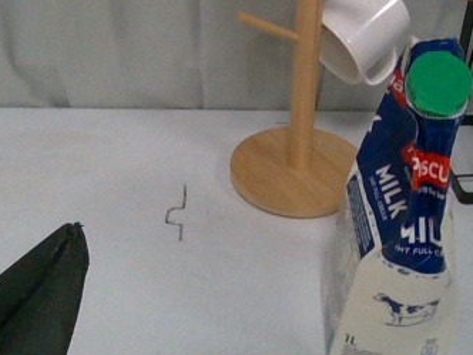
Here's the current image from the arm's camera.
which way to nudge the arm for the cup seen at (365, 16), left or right right
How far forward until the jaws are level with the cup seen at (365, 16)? 35.6 centimetres
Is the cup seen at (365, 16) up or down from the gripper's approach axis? down
